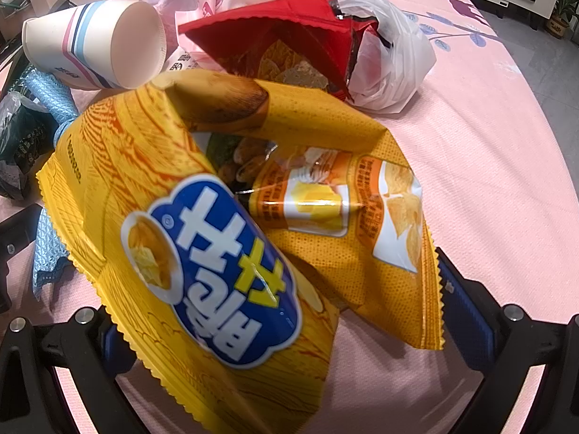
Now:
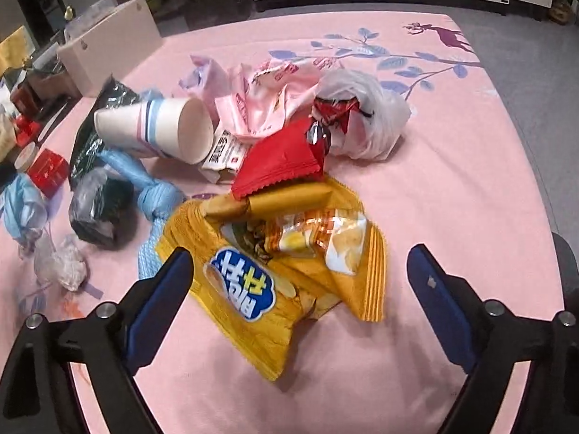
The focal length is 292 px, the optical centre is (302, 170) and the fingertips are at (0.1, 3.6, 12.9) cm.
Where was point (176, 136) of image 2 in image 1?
[108, 46]
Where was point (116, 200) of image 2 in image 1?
[27, 136]
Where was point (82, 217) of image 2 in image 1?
out of view
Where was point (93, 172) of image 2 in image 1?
[7, 98]
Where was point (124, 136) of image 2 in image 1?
[50, 49]
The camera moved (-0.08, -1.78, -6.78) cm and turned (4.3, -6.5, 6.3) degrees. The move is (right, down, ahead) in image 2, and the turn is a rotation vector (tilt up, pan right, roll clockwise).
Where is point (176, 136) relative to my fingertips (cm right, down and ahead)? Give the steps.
Same point in image 1: (108, 46)
Lens distortion: too large to triangulate
Depth ≈ 19.8 cm
Right of the camera ≈ -9.2 cm
Down from the camera ≈ -2.4 cm
From the fingertips = (right, down, depth) − fingertips = (-9.2, -2.4, 19.8) − (0.1, 3.6, 12.9) = (-9.3, -6.0, 6.9) cm
If I closed now, would that point be between the fingertips? no
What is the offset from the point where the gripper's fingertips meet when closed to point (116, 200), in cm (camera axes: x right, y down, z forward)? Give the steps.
Same point in image 1: (27, 136)
Lens distortion: too large to triangulate
Depth ≈ 20.1 cm
Right of the camera ≈ -15.1 cm
Down from the camera ≈ 2.4 cm
From the fingertips = (right, down, depth) − fingertips = (-15.1, 2.4, 20.1) − (0.1, 3.6, 12.9) = (-15.2, -1.2, 7.2) cm
If I closed now, would that point be between the fingertips? no
